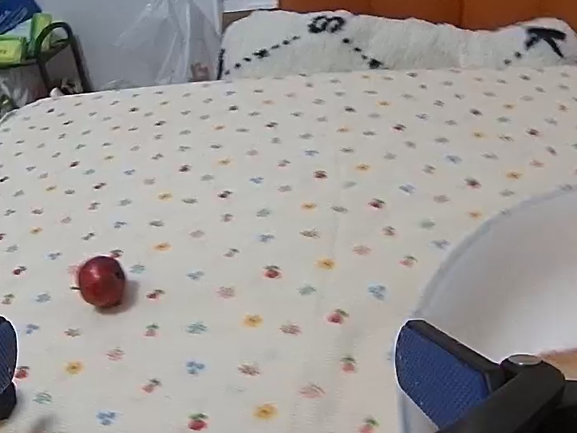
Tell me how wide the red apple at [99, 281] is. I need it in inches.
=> 0.9 inches.
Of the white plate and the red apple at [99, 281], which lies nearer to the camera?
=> The white plate.
